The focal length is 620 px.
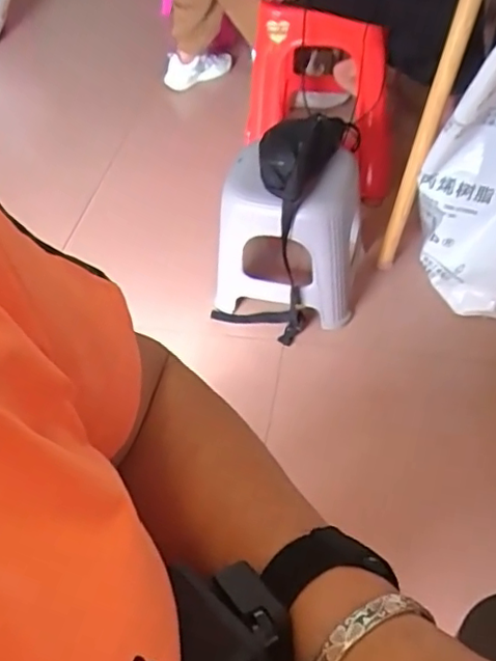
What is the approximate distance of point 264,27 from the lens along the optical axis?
1.356 metres

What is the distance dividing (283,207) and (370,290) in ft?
1.220

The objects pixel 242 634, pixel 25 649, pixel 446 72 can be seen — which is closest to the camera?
pixel 25 649

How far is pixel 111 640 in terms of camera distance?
17.8 centimetres

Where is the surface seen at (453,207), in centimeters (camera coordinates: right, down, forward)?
(45.2, -27.1, 133.4)

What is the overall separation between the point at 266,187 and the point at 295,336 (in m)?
0.340

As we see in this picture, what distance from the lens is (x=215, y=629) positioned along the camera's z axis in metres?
0.208

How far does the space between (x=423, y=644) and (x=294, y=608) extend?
4.5 cm

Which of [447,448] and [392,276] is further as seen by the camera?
[392,276]

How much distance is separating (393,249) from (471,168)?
0.865 ft

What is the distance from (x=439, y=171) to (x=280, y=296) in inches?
16.88

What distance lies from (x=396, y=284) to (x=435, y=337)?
0.168 metres

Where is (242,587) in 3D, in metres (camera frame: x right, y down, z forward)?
(-0.002, 0.093, 0.227)

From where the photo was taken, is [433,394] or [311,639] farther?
[433,394]

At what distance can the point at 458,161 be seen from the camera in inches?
49.30

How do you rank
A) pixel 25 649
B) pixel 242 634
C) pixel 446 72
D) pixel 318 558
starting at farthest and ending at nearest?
pixel 446 72 > pixel 318 558 > pixel 242 634 > pixel 25 649

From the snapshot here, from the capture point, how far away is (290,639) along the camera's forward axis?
0.217m

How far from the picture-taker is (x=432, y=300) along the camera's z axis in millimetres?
1420

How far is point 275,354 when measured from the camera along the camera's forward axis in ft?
4.626

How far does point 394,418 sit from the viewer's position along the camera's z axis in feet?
4.368

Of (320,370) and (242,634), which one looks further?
(320,370)

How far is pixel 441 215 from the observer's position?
137.8cm

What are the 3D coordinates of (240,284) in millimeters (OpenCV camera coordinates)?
(-16, -102, 1378)
